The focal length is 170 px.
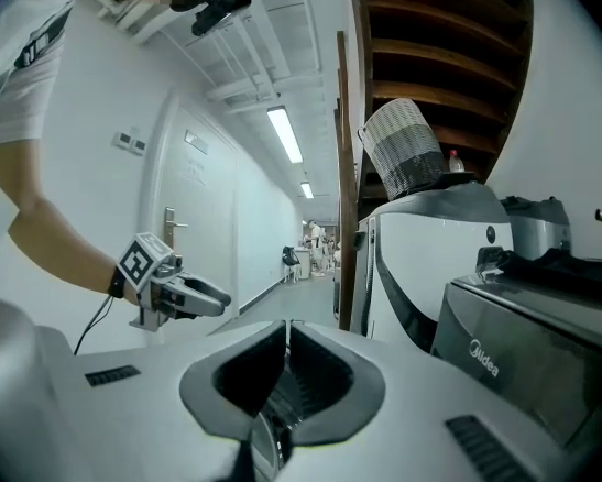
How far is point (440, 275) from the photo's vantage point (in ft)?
1.281

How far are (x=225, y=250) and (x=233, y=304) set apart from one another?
676 millimetres

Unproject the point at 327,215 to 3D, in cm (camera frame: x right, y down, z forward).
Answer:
(64.5, -62.6, 398.8)

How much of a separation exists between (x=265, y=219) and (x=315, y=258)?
1.727 metres

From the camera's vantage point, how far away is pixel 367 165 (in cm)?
115.3

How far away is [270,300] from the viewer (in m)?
2.529

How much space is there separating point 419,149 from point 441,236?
41.9 cm

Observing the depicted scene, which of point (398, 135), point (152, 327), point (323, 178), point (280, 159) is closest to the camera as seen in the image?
point (152, 327)

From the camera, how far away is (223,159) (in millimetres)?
1561

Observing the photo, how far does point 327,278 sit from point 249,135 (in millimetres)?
3326

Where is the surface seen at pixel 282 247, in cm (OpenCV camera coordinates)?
(-41.2, 13.6, 363.8)

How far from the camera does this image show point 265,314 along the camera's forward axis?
2063 millimetres

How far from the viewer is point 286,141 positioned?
1947 millimetres

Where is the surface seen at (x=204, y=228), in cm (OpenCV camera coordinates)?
(-87.2, -11.3, 135.2)

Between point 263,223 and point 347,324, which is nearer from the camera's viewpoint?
point 347,324

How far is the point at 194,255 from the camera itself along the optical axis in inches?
48.90

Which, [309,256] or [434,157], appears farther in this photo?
[309,256]

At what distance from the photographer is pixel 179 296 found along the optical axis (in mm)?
213

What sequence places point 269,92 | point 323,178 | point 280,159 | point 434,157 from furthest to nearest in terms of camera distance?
point 323,178, point 280,159, point 269,92, point 434,157

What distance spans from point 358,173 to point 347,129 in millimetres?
443

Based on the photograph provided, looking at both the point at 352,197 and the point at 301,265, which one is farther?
the point at 301,265

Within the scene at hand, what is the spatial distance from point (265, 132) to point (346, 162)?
1.474 metres

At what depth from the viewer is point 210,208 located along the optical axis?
1.433m
